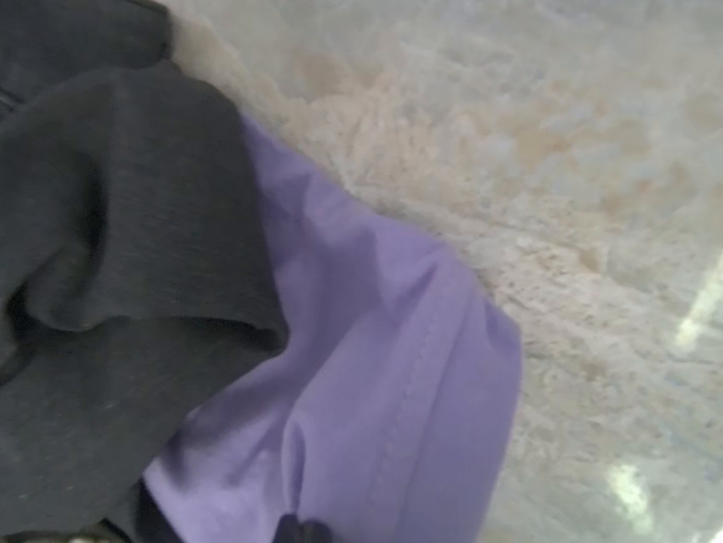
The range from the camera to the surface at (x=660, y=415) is 12.2 cm.
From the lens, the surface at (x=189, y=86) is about 13.2 cm away.
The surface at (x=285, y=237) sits 14.6 cm from the camera.
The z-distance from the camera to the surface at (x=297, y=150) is 15.2 cm.
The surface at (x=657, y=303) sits 12.0 cm from the camera.
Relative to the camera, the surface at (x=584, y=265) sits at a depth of 12.4 cm.
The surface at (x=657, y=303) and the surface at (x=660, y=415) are 2.8 cm apart.
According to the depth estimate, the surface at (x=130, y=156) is 11.8 cm from the camera.
